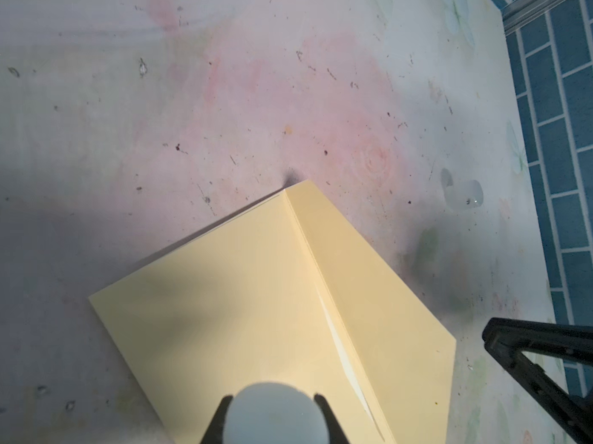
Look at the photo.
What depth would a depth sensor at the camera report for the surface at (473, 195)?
0.293 meters.
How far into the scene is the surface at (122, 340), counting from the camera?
0.105 meters.
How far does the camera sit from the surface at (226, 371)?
0.129 meters.
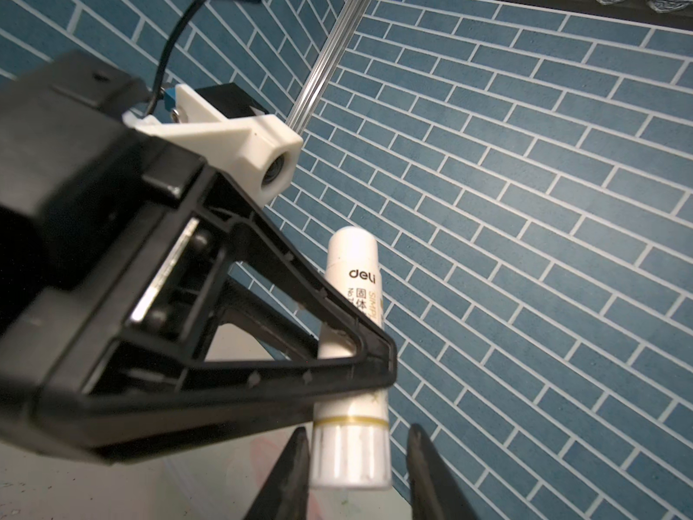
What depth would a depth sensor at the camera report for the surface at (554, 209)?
0.487 meters.
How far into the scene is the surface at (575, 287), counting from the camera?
0.456 meters.
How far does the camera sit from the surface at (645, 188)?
0.438 meters.
